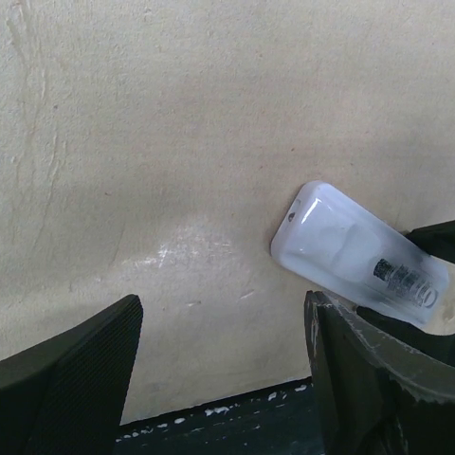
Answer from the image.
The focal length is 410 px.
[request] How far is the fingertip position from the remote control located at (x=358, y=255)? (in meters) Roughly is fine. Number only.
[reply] 0.10
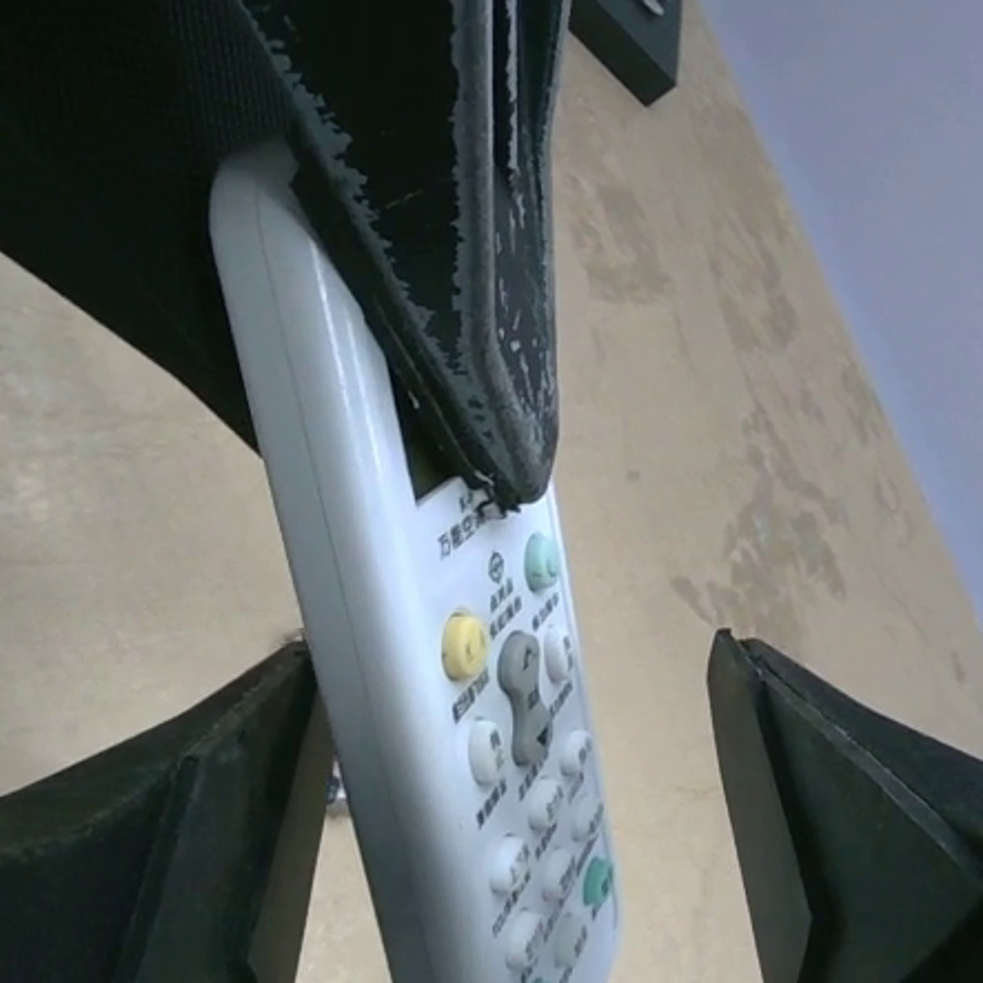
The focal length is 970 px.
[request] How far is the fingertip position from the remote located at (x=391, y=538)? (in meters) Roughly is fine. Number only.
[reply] 0.05
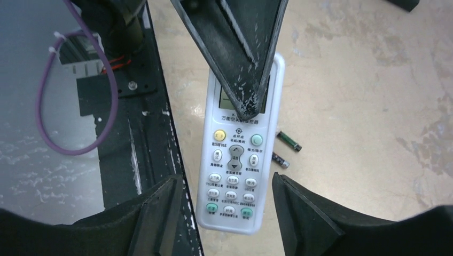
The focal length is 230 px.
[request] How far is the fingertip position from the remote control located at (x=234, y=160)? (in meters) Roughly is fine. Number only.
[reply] 0.01
